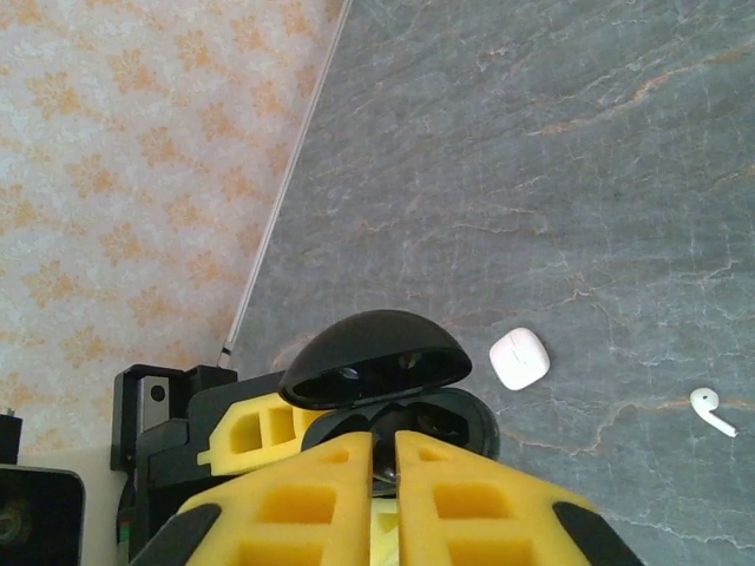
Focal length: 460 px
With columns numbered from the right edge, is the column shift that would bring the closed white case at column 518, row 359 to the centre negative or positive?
Positive
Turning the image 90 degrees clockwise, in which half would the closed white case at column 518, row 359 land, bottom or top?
Bottom
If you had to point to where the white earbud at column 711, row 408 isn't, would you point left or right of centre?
Left
